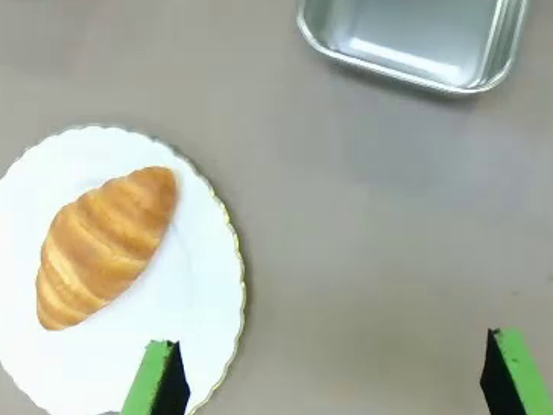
> What's the camera depth reading for the surface at x=287, y=285? Round it. Spell it out.
fourteen inches
> Length of the straight line joining the surface at x=453, y=271 and the surface at x=287, y=285? Round it. Spell it out.
four inches
> What's the as-the-crow-flies distance from the surface at x=497, y=289 to the surface at x=386, y=382? Round it. Spell it out.
four inches
> Need the farther of the surface at x=453, y=271 and the surface at x=3, y=254 from the camera.
the surface at x=3, y=254
> Is the surface at x=386, y=382 less than 9 inches away from where the picture was taken?
no
